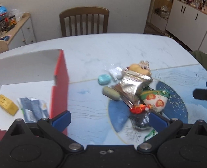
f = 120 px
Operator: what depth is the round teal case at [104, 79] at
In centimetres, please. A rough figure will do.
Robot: roughly 34cm
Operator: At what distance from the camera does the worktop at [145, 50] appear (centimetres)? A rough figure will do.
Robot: roughly 50cm
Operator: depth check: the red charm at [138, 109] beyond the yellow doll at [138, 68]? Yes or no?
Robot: no
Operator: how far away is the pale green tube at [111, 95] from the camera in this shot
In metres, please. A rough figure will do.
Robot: roughly 0.31m
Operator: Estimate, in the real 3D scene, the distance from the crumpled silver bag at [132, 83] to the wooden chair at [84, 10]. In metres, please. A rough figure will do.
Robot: roughly 0.92m
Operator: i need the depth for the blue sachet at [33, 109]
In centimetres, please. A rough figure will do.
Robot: roughly 23cm
